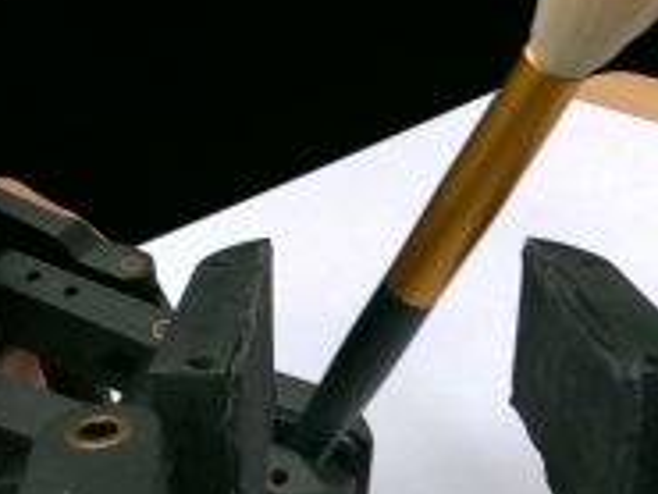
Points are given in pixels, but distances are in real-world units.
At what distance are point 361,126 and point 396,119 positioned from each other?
0.244 ft

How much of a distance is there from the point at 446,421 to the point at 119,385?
0.588 ft

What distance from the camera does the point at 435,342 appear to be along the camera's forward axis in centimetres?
35.2

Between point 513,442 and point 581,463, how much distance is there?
21.9 cm

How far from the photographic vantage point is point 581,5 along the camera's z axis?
6.7cm

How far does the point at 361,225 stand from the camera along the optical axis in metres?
0.46

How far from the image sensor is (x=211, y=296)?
0.09 m

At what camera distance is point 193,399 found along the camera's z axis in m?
0.07

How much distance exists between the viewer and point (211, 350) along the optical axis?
76 millimetres

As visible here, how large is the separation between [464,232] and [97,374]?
0.329 ft

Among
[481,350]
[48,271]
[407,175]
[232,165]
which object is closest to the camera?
[48,271]

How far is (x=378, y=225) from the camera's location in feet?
1.49

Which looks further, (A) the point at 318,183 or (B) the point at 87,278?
(A) the point at 318,183

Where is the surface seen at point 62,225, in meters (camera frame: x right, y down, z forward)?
(-0.057, -0.005, 0.166)

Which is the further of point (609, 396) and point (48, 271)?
point (48, 271)

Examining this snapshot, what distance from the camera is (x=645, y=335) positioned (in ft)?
0.24

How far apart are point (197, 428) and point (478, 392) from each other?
0.851 ft

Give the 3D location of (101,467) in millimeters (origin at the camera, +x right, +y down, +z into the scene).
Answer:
(-19, 19, 65)

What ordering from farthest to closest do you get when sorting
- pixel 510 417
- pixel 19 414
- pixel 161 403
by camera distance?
pixel 510 417
pixel 19 414
pixel 161 403

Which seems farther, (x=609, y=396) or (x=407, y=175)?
(x=407, y=175)

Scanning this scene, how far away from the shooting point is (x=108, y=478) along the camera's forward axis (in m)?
0.06

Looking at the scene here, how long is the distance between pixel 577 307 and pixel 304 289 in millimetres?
334

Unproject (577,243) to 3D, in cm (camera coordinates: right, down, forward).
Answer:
(12.8, -0.2, 39.6)
